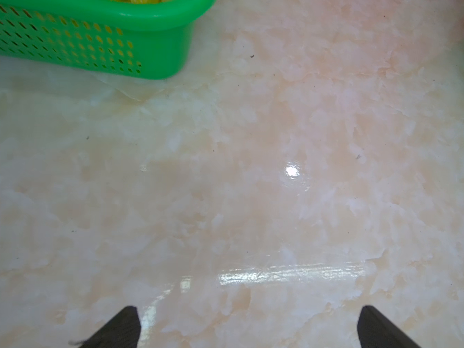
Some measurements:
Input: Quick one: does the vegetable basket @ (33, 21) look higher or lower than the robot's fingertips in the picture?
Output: The vegetable basket @ (33, 21) is higher in the picture.
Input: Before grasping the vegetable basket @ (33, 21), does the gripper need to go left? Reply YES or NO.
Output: YES
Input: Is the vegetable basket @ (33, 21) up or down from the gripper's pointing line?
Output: You'd move up.
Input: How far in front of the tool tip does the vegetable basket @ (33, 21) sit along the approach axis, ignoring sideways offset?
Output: Looks like 13.3 centimeters.
